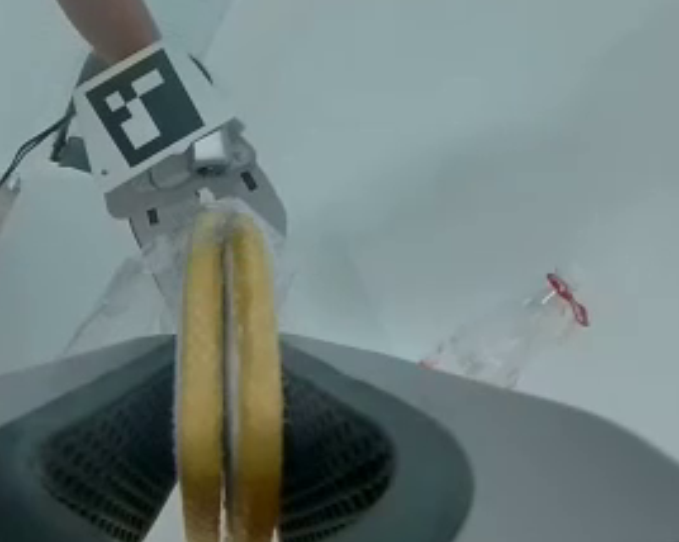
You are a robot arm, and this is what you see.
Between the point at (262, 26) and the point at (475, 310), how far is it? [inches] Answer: A string stretched from the point at (475, 310) to the point at (262, 26) would measure 39.7 in.
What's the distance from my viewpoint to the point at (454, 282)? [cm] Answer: Seen from the camera, the point at (454, 282) lies at a depth of 59.6 cm.
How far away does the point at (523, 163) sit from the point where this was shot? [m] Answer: From the viewpoint of this photo, the point at (523, 163) is 0.519 m away.
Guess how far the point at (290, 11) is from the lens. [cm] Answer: The depth of the point at (290, 11) is 90.6 cm.
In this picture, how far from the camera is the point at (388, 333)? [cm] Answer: Relative to the camera, the point at (388, 333) sits at a depth of 68.9 cm.
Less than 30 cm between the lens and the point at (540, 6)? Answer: Nope
